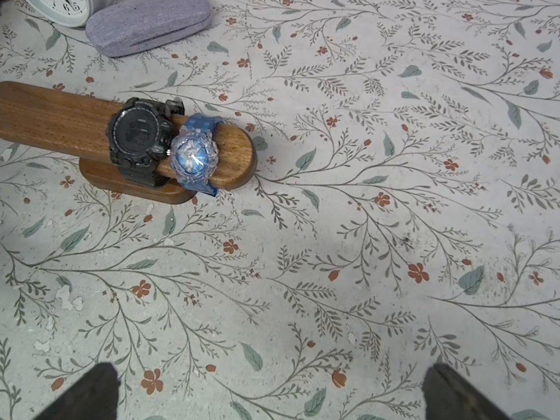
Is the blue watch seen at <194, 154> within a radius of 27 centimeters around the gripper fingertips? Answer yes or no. Yes
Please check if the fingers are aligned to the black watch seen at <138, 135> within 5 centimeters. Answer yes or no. No
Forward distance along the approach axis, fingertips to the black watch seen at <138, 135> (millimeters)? 194 millimeters
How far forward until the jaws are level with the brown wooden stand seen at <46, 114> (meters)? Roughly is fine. 0.22 meters
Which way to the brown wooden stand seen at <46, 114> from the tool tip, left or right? Left
